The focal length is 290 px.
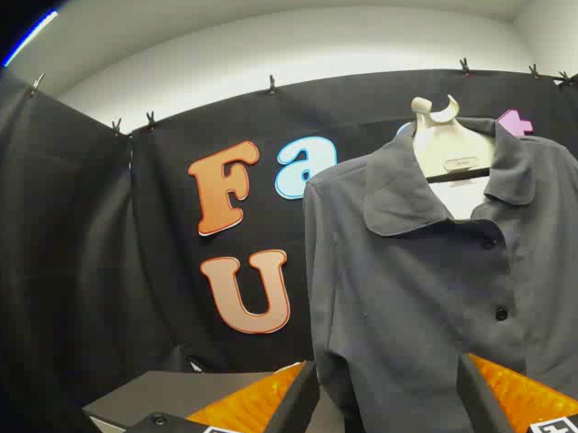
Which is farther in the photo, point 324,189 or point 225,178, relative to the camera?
point 225,178

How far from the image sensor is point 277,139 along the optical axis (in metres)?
1.063

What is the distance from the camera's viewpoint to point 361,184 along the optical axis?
1.127 feet

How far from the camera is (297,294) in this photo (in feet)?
3.184

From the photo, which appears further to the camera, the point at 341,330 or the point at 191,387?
the point at 191,387

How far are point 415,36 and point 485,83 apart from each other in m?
0.545

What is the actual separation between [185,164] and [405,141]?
0.966 m

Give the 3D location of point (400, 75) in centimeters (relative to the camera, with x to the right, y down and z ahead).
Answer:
(40.4, -68.7, 102.3)

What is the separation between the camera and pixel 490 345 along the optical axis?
236mm

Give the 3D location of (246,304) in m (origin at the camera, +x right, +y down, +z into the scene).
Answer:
(-0.167, 0.352, 1.018)

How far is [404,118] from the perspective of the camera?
97.8 centimetres

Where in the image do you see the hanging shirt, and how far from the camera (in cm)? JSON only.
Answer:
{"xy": [467, 296], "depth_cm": 26.2}

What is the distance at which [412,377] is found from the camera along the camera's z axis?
254 mm

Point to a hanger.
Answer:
(449,146)

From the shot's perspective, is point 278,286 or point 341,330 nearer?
point 341,330

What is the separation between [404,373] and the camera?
25.8 cm

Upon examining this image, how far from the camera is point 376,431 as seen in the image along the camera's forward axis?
0.237m

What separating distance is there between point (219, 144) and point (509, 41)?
179.9cm

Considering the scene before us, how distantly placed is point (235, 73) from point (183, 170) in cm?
59.9
